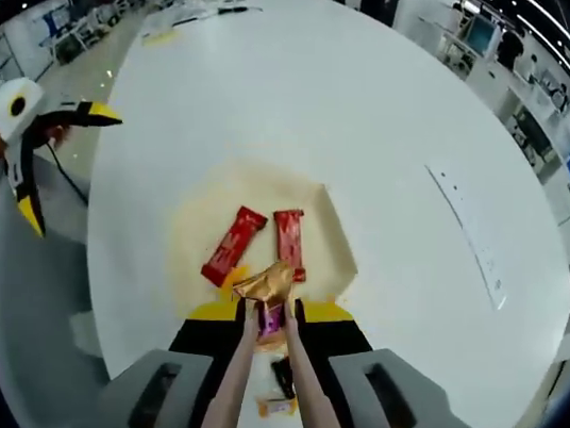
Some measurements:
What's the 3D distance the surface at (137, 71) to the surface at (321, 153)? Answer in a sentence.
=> It's about 583 millimetres.
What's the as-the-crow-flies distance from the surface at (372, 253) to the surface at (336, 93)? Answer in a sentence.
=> The distance is about 331 millimetres.
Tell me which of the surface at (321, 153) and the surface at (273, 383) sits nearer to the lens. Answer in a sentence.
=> The surface at (273, 383) is nearer the lens.
